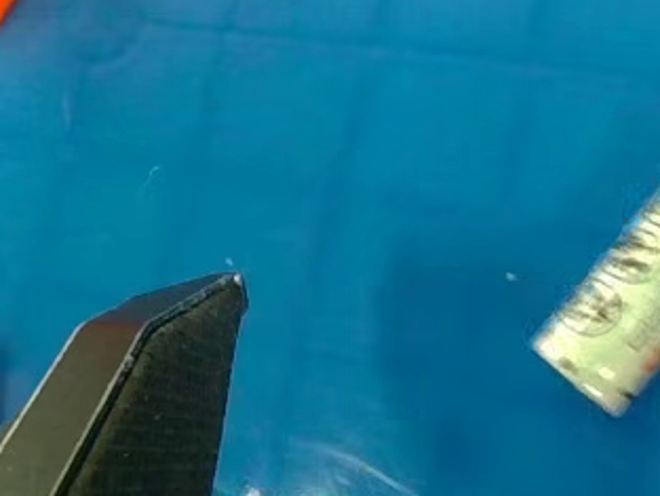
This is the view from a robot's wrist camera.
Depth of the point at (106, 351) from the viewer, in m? approx. 0.078m
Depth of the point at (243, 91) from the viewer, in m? approx. 0.156m
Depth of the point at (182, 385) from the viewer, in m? approx. 0.084m
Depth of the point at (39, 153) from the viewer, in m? approx. 0.171m
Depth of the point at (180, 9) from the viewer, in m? approx. 0.165m
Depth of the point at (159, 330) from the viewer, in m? approx. 0.081m
